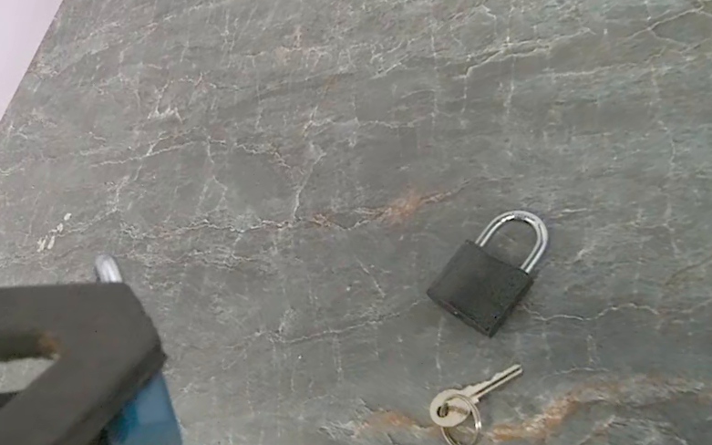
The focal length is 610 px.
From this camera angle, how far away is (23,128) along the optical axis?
50.3 cm

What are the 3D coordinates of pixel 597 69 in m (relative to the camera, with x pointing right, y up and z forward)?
(0.103, 0.062, 0.314)

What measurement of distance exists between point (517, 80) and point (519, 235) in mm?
79

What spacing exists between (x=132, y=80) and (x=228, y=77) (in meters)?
0.10

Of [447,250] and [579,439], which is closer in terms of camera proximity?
[579,439]

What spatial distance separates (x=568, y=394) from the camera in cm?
25.3

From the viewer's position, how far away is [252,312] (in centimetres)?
32.2

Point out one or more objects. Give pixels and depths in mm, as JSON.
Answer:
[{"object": "black padlock", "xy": [479, 284], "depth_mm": 273}]

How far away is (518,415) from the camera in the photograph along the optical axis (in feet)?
0.83

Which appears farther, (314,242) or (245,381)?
(314,242)

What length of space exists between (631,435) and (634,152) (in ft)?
0.36

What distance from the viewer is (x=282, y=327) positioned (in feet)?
1.02

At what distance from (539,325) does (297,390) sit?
4.28 inches

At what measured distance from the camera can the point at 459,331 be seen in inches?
10.96

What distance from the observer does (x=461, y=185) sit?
311mm

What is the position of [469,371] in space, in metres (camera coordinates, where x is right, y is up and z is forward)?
(0.045, -0.059, 0.269)

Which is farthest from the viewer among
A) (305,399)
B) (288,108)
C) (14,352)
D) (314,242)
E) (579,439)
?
(288,108)

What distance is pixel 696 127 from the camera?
28.5 cm
